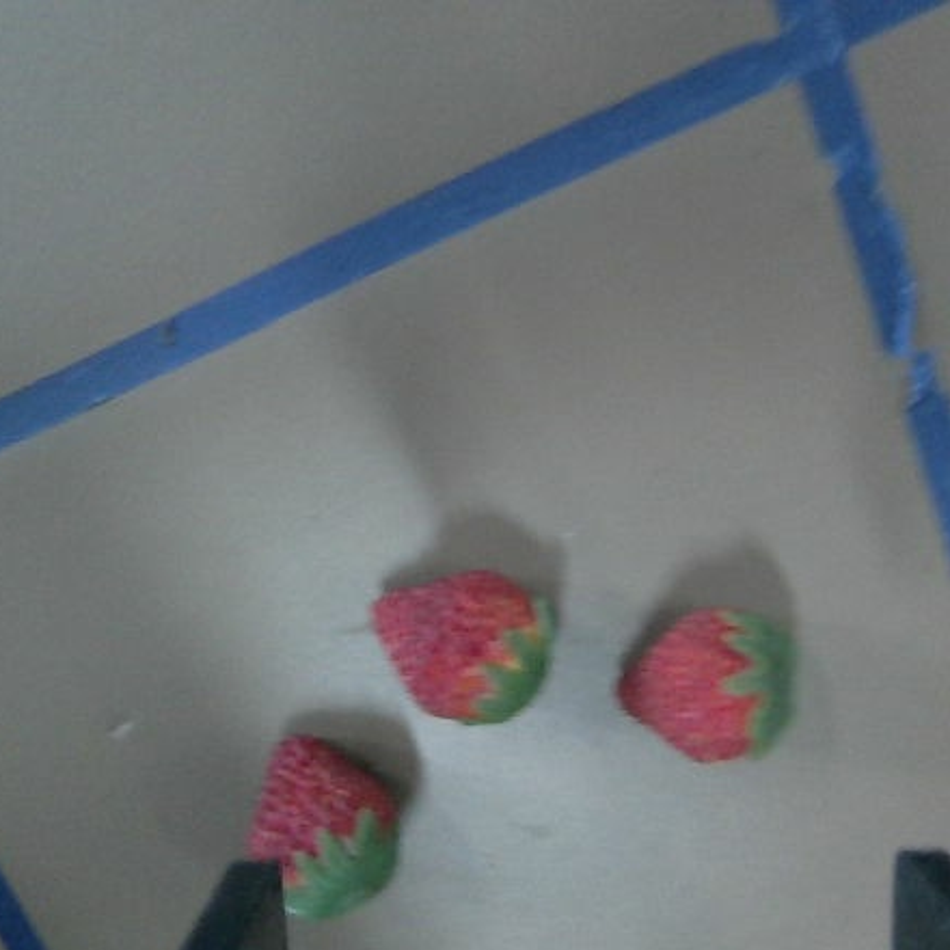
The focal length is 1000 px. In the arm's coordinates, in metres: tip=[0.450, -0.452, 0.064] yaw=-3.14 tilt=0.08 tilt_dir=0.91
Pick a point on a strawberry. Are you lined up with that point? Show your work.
Strawberry: at (467, 638)
Spot straight below the gripper: (577, 732)
Offset right in the image ≈ -0.022 m
Offset up in the image ≈ 0.029 m
Image right, in the arm's axes = (cos(yaw), sin(yaw)) = (cos(-3.14), sin(-3.14)) = (-1.000, -0.002)
Image up, in the arm's axes = (-sin(yaw), cos(yaw)) = (0.002, -1.000)
Move = offset right * image right + offset up * image up = -0.022 * (-1.000, -0.002) + 0.029 * (0.002, -1.000) = (0.022, -0.029) m
Target = tip + move = (0.450, -0.452) + (0.022, -0.029) = (0.472, -0.481) m
Distance to move = sqrt(0.022^2 + (-0.029)^2) = 0.036 m
Lined up (within 0.02 m)? 0.036 >= 0.02, so no
